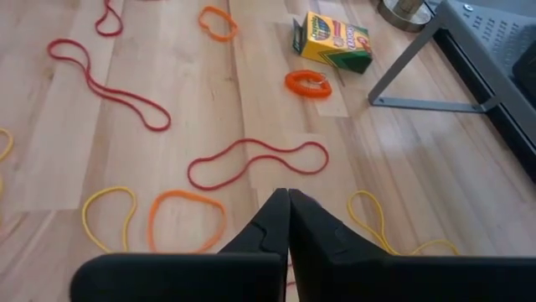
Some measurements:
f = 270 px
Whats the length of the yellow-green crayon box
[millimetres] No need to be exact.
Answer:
It's 114 millimeters long.
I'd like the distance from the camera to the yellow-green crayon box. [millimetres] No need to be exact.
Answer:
It's about 366 millimeters away.
